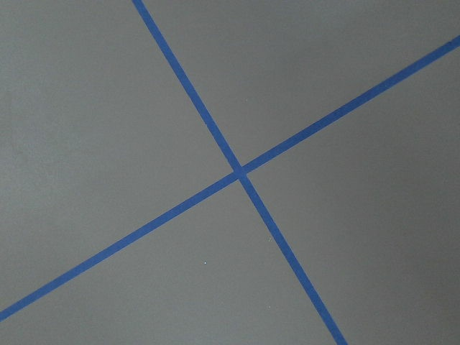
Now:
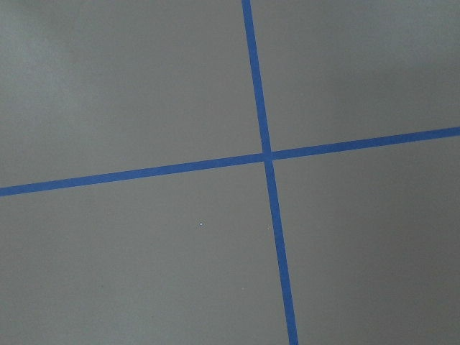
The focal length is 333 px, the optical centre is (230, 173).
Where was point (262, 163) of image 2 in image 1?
[238, 181]
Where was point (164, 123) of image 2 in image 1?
[132, 183]
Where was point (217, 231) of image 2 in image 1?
[223, 262]
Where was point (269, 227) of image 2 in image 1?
[270, 238]
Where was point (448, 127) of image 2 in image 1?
[400, 71]
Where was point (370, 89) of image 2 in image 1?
[309, 67]
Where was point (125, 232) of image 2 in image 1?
[139, 298]
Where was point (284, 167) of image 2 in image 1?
[260, 175]
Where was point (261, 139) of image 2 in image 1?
[227, 159]
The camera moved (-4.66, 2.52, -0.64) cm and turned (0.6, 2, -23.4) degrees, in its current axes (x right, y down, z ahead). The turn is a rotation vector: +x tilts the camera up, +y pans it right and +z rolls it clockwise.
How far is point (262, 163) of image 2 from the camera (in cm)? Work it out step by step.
In image 1: (238, 181)
Lens distortion: small
Without the rotation = (238, 181) rotated by (-0.6, -2, 23.4) degrees = (222, 185)
Disparity in x = 222 - 262 = -40 px
Pixels from centre = 222 - 230 = -8 px
Depth = (focal length * move right - pixels from centre * move ahead) / disparity = (333 * (-4.66) - (-8) * (-0.64)) / (-40) = (-1551.78 - 5.12) / (-40) = -1556.9 / (-40) = 38.9 cm
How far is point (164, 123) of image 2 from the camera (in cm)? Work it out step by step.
In image 1: (132, 183)
Lens distortion: small
Without the rotation = (132, 183) rotated by (-0.6, -2, 23.4) degrees = (123, 144)
Disparity in x = 123 - 164 = -41 px
Pixels from centre = 123 - 230 = -107 px
Depth = (focal length * move right - pixels from centre * move ahead) / disparity = (333 * (-4.66) - (-107) * (-0.64)) / (-41) = (-1551.78 - 68.48) / (-41) = -1620.26 / (-41) = 39.5 cm
